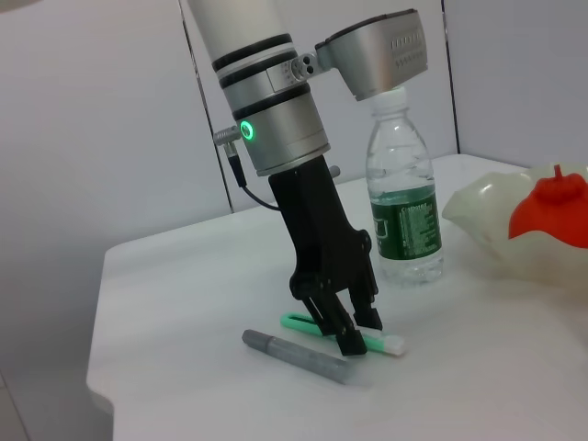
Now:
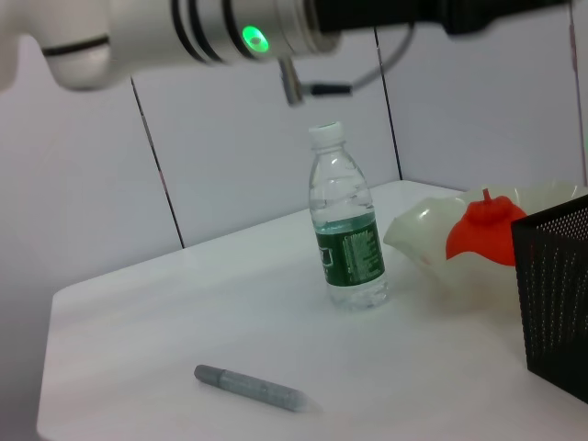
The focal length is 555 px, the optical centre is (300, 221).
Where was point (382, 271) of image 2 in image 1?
[439, 246]
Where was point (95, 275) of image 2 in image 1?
[146, 234]
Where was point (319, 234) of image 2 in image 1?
[374, 205]
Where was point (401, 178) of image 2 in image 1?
[459, 152]
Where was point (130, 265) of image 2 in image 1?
[181, 227]
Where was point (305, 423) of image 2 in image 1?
[354, 396]
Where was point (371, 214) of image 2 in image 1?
[431, 186]
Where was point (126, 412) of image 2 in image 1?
[174, 370]
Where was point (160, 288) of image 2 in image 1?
[209, 250]
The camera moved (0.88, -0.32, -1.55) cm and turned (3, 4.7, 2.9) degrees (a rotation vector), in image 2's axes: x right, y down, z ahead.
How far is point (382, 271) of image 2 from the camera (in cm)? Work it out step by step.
In image 1: (439, 246)
Lens distortion: small
With the camera's turn undone = (439, 246) rotated by (-3, -4.7, -2.9) degrees = (394, 269)
Shift in x = 394 − 382 = 12 px
Pixels from centre = 394 − 300 = 94 px
Depth = (focal length × move right − pixels from centre × move ahead) ÷ shift = (555 × 0.88 − 94 × (-1.55)) ÷ 12 = (488.4 − (-145.7)) ÷ 12 = 634.1 ÷ 12 = 52.8 cm
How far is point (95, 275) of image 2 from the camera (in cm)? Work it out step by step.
In image 1: (146, 234)
Lens distortion: small
With the camera's turn undone = (146, 234) rotated by (-3, -4.7, -2.9) degrees = (97, 273)
Shift in x = 97 − 95 = 2 px, too small to triangulate
Depth ≈ 84.5 cm
